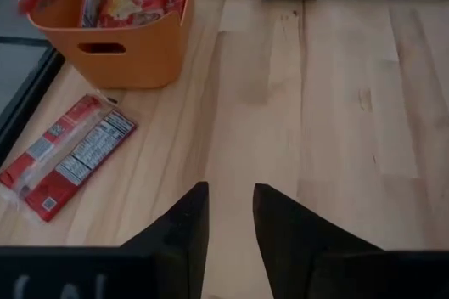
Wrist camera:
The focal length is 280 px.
[INFO] est. length of the popcorn bag seen at column 42, row 179 (millimeters): 171
[INFO] the orange basket seen at column 129, row 57 depth value (millimeters): 344
[INFO] the popcorn bag seen at column 42, row 179 camera distance (millimeters): 333
[INFO] range the popcorn bag seen at column 42, row 179 to the orange basket seen at column 129, row 57 (millimeters): 184
